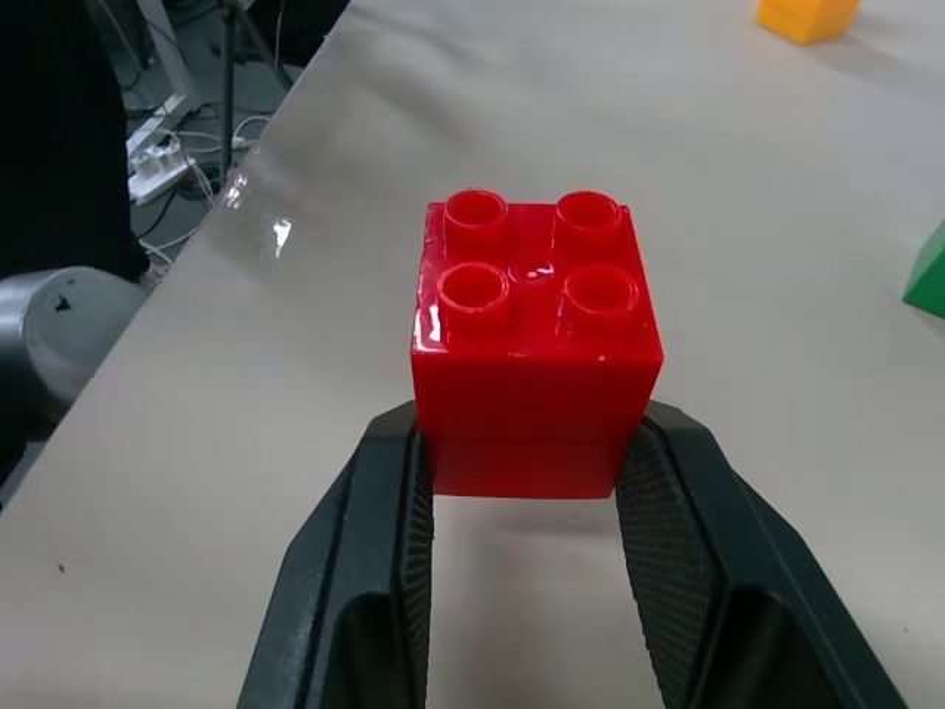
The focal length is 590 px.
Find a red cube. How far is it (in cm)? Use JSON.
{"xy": [536, 353], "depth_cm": 7.2}
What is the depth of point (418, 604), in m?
0.068
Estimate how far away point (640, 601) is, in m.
0.079
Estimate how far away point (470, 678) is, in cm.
9.0
